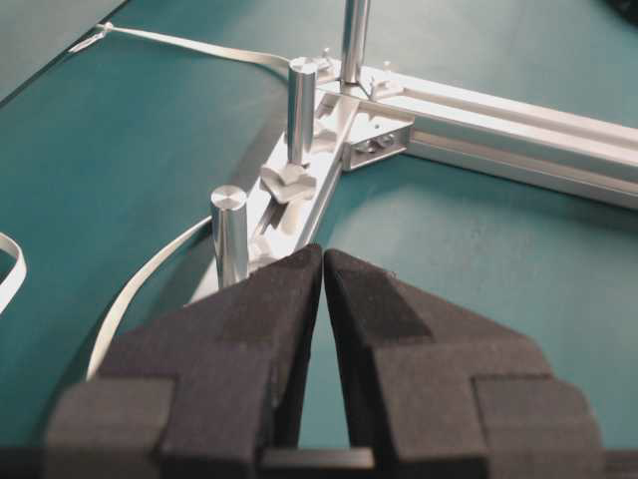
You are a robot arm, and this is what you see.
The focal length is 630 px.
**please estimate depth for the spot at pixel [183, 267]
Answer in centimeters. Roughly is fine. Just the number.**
28

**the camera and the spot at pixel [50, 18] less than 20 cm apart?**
no

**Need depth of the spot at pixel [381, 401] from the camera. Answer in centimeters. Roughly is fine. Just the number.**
8

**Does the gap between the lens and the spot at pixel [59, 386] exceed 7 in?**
yes

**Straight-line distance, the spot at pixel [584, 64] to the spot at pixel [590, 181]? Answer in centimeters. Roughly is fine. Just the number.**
13

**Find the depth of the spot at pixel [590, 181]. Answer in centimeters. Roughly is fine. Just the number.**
32

